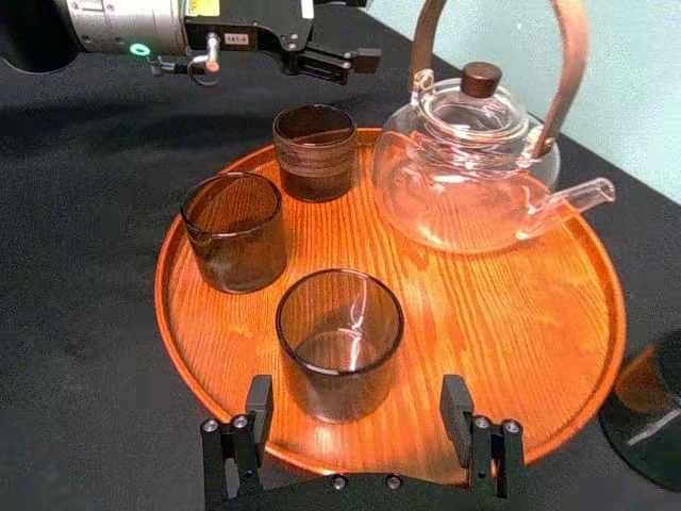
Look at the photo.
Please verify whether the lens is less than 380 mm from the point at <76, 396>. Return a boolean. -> true
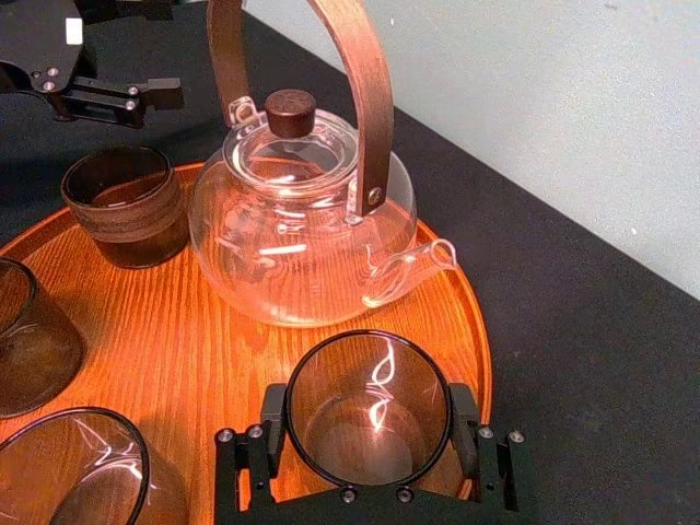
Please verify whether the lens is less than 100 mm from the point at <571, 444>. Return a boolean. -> false
